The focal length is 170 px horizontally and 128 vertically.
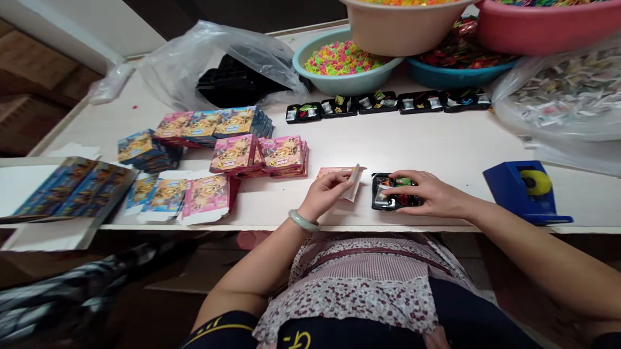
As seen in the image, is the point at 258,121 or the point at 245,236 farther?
the point at 245,236

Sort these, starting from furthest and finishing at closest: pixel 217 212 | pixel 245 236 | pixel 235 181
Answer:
pixel 245 236 → pixel 235 181 → pixel 217 212

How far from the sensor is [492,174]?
298mm

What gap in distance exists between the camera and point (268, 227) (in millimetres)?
420

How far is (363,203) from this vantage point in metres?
0.38

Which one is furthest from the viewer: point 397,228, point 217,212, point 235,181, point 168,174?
point 168,174

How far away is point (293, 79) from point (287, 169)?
34.5 cm

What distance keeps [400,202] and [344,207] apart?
0.438ft

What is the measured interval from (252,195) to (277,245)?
0.23m

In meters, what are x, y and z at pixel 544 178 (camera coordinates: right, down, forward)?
(0.393, 0.009, 0.229)

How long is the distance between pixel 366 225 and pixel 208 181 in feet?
1.39

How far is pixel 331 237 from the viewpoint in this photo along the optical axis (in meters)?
0.42

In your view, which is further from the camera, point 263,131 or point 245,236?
point 245,236

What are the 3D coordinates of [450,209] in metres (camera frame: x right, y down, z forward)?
(0.215, 0.073, 0.232)

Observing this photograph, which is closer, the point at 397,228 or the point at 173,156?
the point at 397,228

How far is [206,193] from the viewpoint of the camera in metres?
0.48

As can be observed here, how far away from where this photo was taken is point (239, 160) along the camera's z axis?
413 mm

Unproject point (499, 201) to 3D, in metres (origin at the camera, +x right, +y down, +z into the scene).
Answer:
(0.377, 0.071, 0.286)

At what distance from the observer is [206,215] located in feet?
1.48

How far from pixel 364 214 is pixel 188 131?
544 millimetres

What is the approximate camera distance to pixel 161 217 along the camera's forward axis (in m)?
0.53

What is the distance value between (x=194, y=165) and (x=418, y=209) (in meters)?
0.65

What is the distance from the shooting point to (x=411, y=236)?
35.9 centimetres
